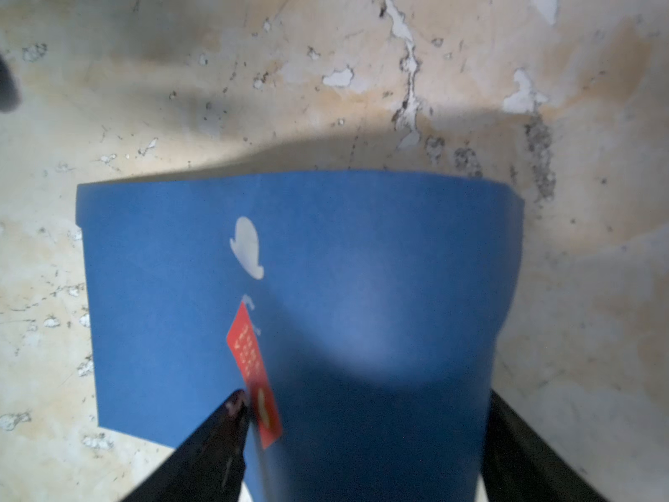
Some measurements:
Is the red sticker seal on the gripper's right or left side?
Should be left.

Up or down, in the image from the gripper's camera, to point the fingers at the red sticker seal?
In the picture, up.

